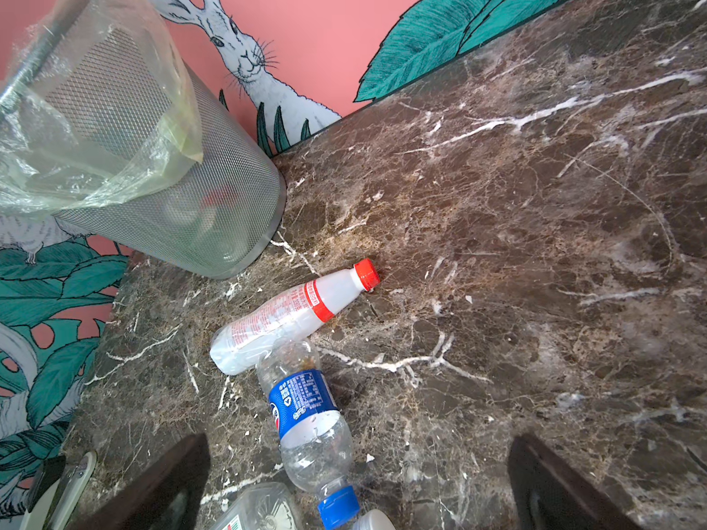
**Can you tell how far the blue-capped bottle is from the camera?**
252 mm

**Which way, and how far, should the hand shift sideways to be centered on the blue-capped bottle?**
33 mm left

